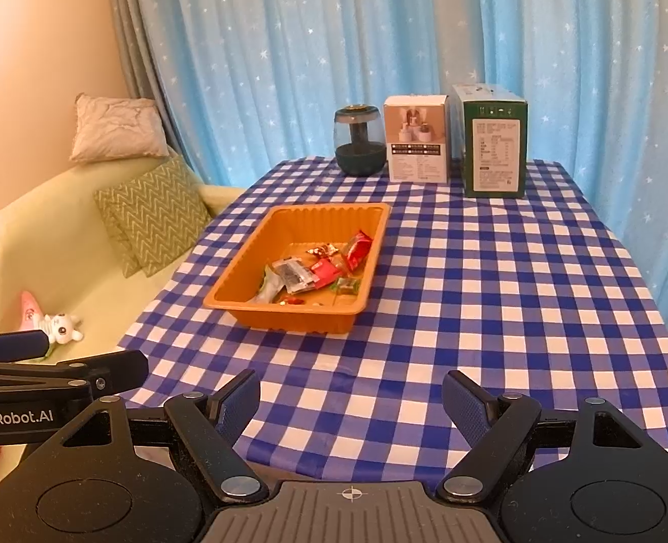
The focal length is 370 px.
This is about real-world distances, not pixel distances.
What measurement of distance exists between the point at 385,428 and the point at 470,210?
476mm

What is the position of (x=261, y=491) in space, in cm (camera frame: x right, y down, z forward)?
(-1.2, 3.7, 5.5)

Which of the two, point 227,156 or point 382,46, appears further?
point 227,156

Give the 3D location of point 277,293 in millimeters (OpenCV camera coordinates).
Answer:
(-84, 33, 565)

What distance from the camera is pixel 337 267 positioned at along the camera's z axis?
57.2 centimetres

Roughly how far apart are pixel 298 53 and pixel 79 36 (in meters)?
1.16

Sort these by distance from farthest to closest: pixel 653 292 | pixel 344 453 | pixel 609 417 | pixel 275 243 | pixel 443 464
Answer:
pixel 653 292
pixel 275 243
pixel 344 453
pixel 443 464
pixel 609 417

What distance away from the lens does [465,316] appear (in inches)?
18.67

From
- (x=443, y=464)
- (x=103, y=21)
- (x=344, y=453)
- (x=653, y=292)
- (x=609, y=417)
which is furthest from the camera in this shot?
(x=103, y=21)

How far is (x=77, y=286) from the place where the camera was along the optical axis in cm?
126.1

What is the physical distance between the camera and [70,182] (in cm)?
120.9

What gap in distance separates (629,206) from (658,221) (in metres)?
0.10

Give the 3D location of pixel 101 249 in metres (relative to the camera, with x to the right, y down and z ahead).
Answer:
(-0.939, -0.096, 1.333)

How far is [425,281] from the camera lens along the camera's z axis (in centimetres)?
54.8

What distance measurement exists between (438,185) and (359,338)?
46.8cm

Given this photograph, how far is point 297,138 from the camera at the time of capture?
4.369 feet

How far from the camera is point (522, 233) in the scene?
60.5 centimetres

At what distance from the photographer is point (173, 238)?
4.579 feet

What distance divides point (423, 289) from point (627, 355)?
11.86 inches

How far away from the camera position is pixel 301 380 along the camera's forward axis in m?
0.43

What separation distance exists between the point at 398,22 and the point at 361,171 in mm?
488

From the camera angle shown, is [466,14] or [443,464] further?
[466,14]

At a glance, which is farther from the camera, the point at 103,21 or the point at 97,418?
the point at 103,21
